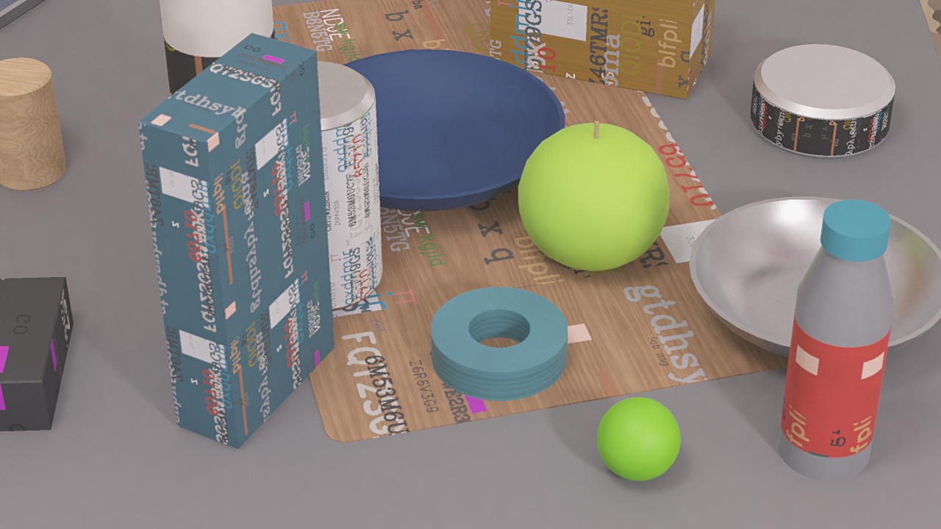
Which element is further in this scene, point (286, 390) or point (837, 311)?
point (286, 390)

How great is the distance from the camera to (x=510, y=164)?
1.119 meters

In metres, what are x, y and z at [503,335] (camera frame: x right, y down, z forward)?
(0.018, 0.037, 0.997)

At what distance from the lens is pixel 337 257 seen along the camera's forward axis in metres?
0.992

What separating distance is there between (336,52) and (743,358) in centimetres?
39.2

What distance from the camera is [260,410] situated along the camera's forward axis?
93.6 centimetres

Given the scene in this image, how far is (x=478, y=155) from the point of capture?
3.712 ft

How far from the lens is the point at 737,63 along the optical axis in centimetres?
122.6

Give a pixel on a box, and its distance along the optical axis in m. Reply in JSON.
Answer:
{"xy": [240, 235], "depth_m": 0.870}

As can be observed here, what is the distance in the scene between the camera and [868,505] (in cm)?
89.6

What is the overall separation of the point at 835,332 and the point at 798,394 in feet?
0.151

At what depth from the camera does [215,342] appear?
891 millimetres

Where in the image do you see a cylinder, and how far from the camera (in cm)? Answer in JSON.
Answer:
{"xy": [29, 126], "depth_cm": 108.7}

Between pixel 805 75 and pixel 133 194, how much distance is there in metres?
0.410

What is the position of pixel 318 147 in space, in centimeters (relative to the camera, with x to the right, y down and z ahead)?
(-7.3, -5.7, 91.2)

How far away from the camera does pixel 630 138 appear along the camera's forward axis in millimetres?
1019

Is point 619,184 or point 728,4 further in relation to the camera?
point 728,4

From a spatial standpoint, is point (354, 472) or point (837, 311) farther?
point (354, 472)

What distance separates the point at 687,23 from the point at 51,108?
0.385 m
